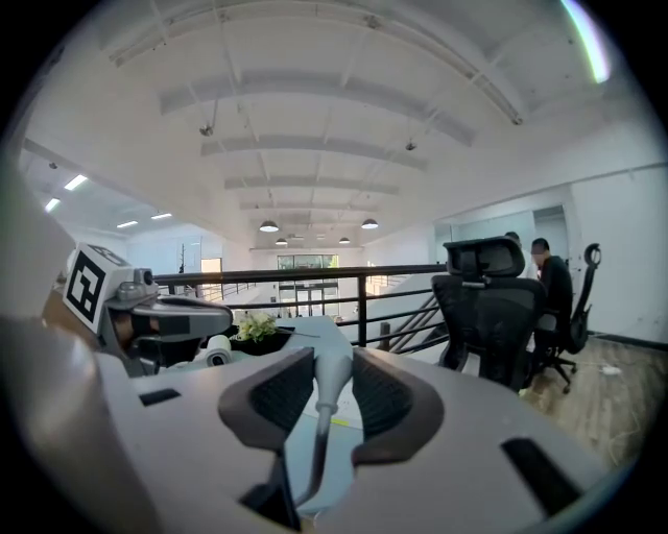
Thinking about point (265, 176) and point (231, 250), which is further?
point (231, 250)

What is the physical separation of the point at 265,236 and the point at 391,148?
5.708m

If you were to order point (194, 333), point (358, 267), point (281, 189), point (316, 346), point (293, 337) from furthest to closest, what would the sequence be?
1. point (281, 189)
2. point (358, 267)
3. point (293, 337)
4. point (316, 346)
5. point (194, 333)

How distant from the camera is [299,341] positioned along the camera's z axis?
55.0cm

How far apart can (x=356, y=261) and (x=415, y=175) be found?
158.91 inches

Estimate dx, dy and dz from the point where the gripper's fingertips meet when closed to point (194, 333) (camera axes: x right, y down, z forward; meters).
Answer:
(-0.138, 0.015, 0.016)

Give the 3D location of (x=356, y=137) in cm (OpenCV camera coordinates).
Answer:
(42.8, -279.6, 279.7)

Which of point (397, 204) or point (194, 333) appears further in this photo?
point (397, 204)

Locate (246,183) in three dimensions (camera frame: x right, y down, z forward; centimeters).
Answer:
(-260.4, -246.1, 390.5)

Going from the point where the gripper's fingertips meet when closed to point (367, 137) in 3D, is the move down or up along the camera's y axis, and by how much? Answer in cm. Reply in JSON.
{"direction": "up", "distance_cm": 284.9}

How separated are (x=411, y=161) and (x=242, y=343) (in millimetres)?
4827

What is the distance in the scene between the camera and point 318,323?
740mm

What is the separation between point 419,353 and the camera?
1440 millimetres

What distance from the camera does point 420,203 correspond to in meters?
4.142

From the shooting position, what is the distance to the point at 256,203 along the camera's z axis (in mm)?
5095

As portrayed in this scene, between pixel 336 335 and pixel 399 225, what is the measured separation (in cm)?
536.1

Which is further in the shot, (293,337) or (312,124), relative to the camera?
(312,124)

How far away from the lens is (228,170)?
10.864 feet

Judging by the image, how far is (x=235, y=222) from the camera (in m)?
5.370

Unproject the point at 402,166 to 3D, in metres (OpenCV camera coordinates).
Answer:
(1.789, -2.751, 3.670)

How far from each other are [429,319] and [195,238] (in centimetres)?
730.0

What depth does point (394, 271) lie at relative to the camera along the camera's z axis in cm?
119.1

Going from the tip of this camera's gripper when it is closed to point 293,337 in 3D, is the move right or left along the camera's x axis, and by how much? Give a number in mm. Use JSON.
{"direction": "left", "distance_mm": 162}

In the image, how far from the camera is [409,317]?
9.494ft

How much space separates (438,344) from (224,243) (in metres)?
6.328

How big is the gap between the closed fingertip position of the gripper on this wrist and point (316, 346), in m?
0.471

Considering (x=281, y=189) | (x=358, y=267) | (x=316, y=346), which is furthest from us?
(x=281, y=189)
